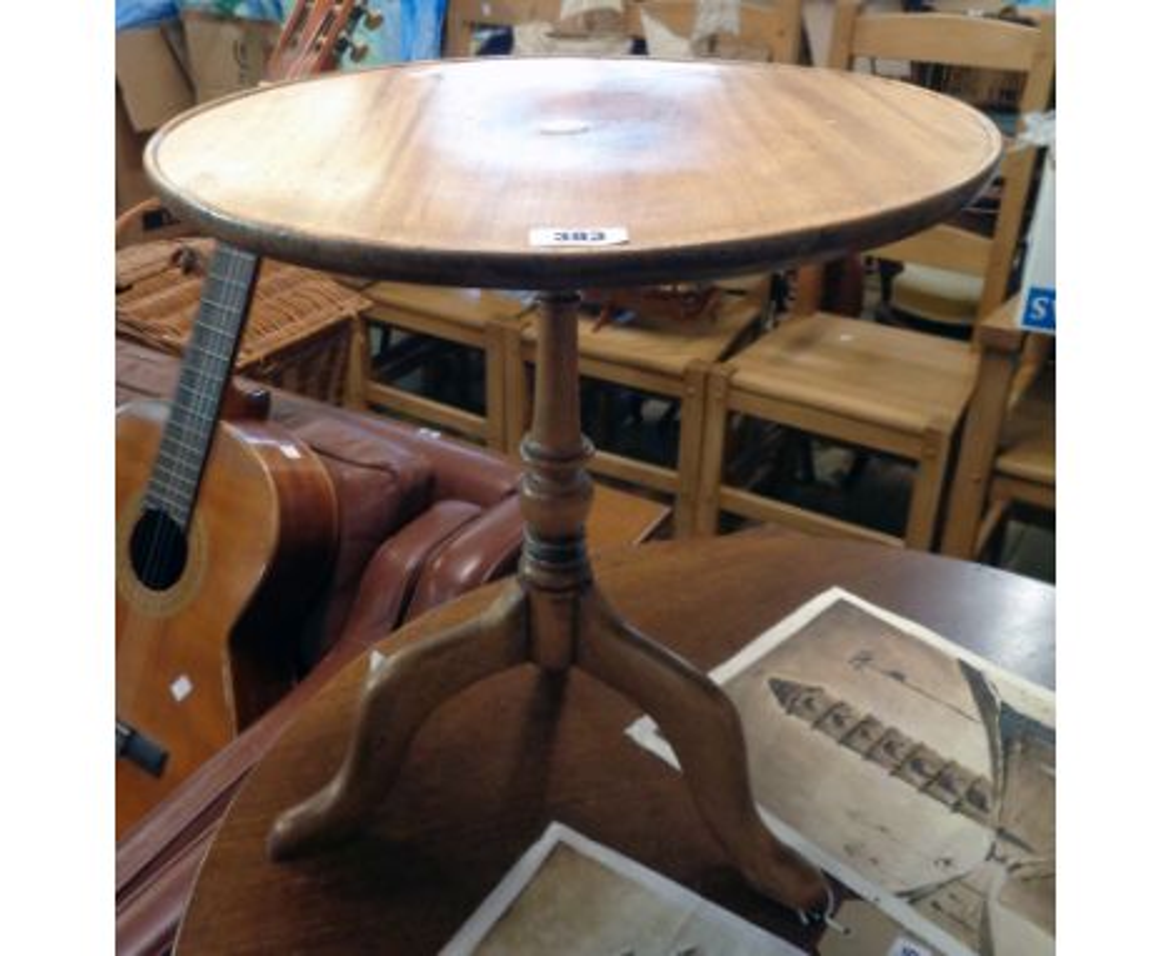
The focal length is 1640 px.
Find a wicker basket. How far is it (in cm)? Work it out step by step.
Pixel: (273, 321)
Endpoints: (118, 279), (349, 349)
Size in pixels = √((349 − 118)² + (349 − 279)²) = 241 px
Physical size ≈ 30.9 cm
Depth = focal length × physical size ÷ size in pixels = 1640 × 30.9 ÷ 241 = 210.3 cm
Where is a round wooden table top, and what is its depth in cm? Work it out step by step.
Pixel: (574, 171)
Endpoints: (153, 178), (994, 163)
Size in pixels = √((994 − 153)² + (178 − 163)²) = 841 px
Physical size ≈ 53.3 cm
Depth = focal length × physical size ÷ size in pixels = 1640 × 53.3 ÷ 841 = 103.9 cm
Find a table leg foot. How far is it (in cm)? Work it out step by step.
Pixel: (699, 749)
Endpoints: (589, 594), (814, 912)
Size in pixels = √((814 − 589)² + (912 − 594)²) = 390 px
Physical size ≈ 27.7 cm
Depth = focal length × physical size ÷ size in pixels = 1640 × 27.7 ÷ 390 = 116.5 cm
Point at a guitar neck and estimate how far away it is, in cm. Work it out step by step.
Pixel: (203, 384)
Endpoints: (168, 514), (238, 251)
Size in pixels = √((238 − 168)² + (514 − 251)²) = 272 px
Physical size ≈ 26.7 cm
Depth = focal length × physical size ÷ size in pixels = 1640 × 26.7 ÷ 272 = 161.0 cm
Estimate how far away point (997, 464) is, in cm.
191.3
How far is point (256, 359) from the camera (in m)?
1.98
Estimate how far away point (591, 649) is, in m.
1.20
